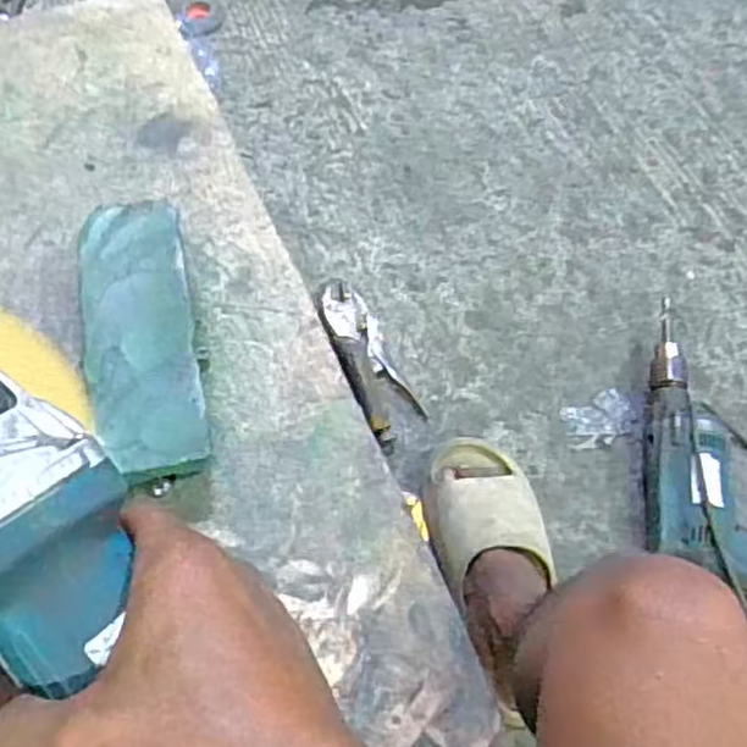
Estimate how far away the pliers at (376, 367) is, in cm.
95.7
